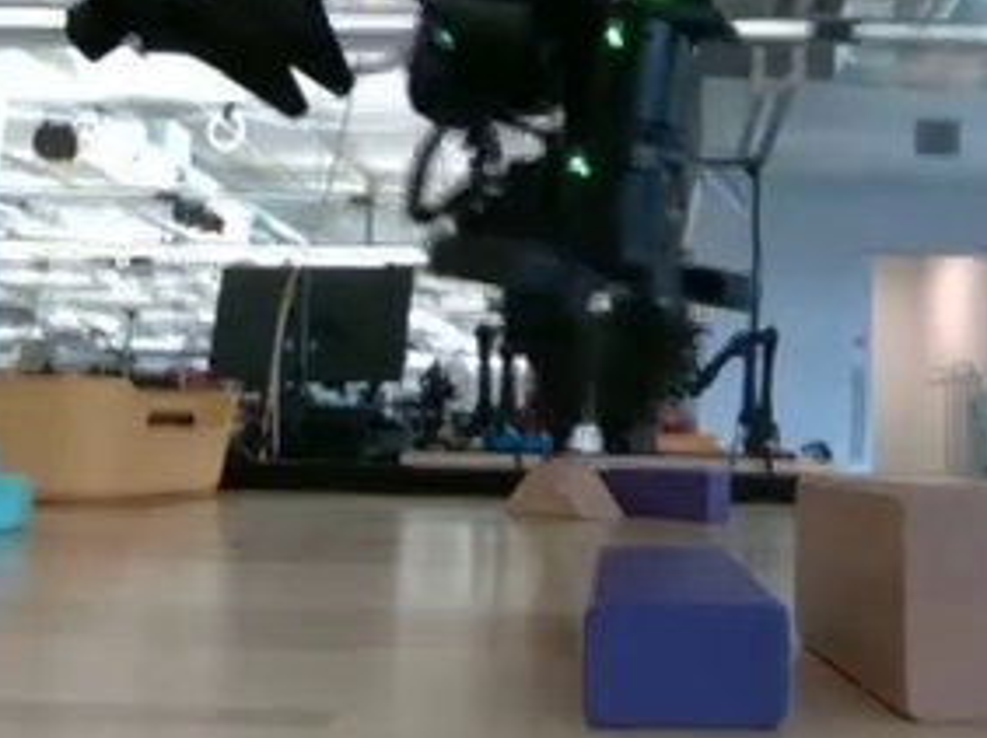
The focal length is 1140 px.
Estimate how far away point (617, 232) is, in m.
0.513
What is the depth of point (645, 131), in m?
0.513
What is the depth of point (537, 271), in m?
0.461
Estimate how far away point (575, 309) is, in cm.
49.7
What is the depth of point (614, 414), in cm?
56.2
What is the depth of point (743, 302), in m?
0.580
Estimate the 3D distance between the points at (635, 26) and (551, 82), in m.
0.054
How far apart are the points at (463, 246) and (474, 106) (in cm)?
10.9
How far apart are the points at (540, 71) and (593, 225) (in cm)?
8.1
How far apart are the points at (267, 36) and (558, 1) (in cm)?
13.5
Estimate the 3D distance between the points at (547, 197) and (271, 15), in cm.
14.4
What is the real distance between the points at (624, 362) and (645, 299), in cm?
3.3
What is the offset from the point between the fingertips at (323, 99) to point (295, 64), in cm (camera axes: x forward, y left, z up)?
-3.7, 0.3, 0.8
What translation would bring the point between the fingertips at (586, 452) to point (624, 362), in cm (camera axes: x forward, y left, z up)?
1.7, -1.8, 4.3
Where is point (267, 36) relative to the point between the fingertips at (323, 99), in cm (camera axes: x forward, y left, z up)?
-5.4, 1.0, 1.6
